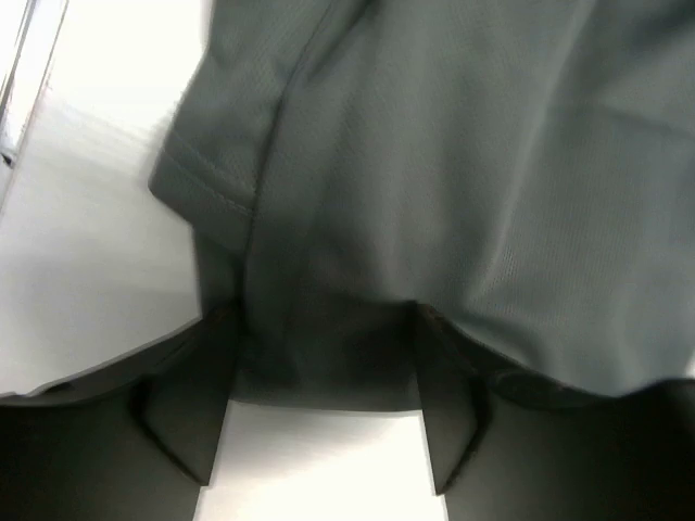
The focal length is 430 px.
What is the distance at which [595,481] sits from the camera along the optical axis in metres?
0.047

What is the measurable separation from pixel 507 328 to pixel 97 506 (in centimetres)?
13.6

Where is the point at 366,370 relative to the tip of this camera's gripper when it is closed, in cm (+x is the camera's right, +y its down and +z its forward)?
(1.5, 2.1, 0.2)

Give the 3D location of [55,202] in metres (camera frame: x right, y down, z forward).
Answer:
(-0.086, -0.019, 0.128)

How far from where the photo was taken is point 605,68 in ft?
0.474

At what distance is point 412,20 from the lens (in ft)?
0.412

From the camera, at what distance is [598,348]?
170 millimetres

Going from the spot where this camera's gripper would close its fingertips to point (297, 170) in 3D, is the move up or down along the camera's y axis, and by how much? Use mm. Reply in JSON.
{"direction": "up", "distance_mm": 45}

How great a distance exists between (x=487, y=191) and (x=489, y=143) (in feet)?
0.051

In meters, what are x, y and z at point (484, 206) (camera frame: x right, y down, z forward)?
(0.049, -0.019, 0.143)

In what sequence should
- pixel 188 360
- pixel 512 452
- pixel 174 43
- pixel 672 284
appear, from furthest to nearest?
pixel 672 284
pixel 174 43
pixel 188 360
pixel 512 452

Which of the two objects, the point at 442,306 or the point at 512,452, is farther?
the point at 442,306

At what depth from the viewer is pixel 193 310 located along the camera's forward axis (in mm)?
147

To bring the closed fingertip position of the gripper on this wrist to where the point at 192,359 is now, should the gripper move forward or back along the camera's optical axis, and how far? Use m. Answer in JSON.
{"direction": "back", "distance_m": 0.045}

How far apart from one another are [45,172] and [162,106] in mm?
40

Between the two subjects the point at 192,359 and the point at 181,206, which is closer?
the point at 192,359

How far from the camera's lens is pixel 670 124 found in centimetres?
15.4

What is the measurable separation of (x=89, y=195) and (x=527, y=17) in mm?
148

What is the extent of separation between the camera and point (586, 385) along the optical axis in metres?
0.174

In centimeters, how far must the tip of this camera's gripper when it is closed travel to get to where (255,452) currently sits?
6.4

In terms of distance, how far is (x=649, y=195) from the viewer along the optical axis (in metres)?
0.159

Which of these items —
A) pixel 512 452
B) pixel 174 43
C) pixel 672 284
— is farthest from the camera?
pixel 672 284

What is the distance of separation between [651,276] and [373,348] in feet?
0.388

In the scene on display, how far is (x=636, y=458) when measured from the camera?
0.133 feet

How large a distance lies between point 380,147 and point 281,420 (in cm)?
10.8

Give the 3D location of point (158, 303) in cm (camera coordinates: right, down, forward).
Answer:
(-6.1, 1.3, 14.3)

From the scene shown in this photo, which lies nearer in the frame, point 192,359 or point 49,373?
point 192,359
